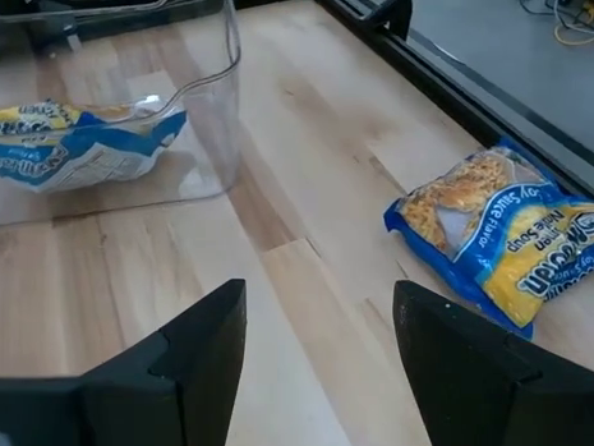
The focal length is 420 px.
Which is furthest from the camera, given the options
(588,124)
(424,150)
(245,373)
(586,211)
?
(588,124)

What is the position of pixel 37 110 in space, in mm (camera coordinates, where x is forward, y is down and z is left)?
(302, -84, 195)

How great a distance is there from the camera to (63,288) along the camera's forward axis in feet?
0.916

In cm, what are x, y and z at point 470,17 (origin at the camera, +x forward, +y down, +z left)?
(305.6, -150.5, -126.9)

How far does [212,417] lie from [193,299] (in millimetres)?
211

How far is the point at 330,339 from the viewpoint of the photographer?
10.22 inches

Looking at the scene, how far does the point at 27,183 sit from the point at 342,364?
253mm

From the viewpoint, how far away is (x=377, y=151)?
15.04 inches

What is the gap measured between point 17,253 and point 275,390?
8.56 inches

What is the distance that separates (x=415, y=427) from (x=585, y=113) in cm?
264.9

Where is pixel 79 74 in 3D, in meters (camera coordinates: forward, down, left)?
(0.459, -0.168, 0.246)

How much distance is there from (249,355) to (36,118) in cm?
23.4

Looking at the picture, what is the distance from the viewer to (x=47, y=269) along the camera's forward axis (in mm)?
289

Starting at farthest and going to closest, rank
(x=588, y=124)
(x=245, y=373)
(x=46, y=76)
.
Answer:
1. (x=588, y=124)
2. (x=46, y=76)
3. (x=245, y=373)

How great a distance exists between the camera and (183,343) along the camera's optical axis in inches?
2.71

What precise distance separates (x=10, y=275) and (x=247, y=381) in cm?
18.8

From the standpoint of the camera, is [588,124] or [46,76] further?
[588,124]

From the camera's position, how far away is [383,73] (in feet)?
1.550

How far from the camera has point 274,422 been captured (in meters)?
0.226

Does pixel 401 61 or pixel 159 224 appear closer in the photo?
pixel 159 224

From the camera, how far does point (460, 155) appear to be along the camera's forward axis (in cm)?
38.1

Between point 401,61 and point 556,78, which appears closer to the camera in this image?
point 401,61

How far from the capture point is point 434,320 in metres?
0.083
